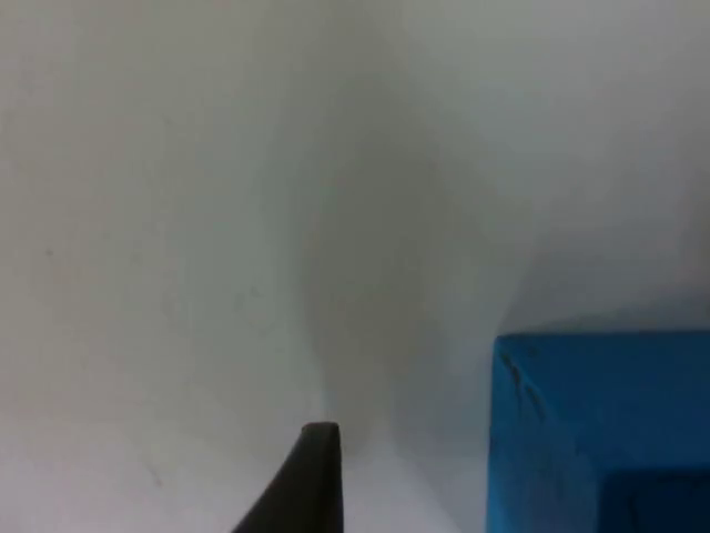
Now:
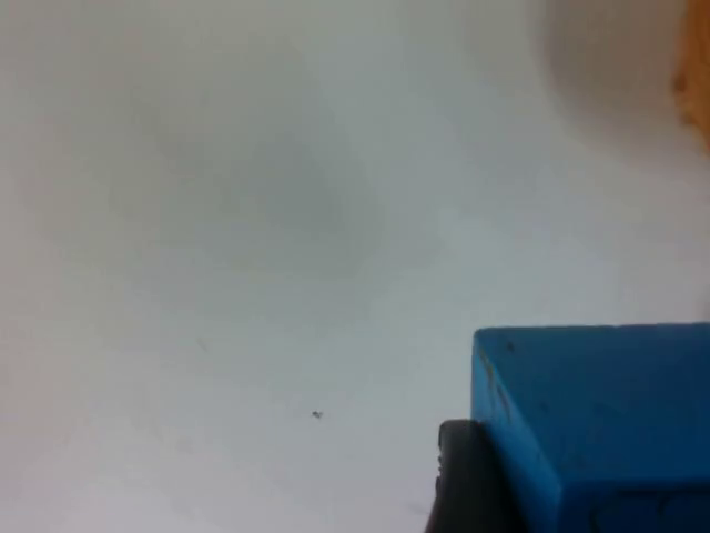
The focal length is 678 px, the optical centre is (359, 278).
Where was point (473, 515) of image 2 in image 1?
on the gripper
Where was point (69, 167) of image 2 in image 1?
out of view
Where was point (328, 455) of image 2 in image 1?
out of view
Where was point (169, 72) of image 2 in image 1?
out of view
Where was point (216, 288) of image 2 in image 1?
[204, 383]
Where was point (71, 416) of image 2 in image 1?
out of view
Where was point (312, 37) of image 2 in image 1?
out of view
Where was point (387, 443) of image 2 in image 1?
out of view
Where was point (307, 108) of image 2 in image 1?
[470, 52]
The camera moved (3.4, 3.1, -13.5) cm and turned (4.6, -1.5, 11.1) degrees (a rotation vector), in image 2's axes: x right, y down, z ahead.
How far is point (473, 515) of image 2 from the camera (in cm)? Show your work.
In image 1: it moves with the camera, so can't triangulate
Depth by eye ≈ 7.8 cm
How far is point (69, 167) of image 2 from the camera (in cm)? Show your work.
In image 1: out of view, so can't triangulate
Depth by eye ≈ 24.9 cm
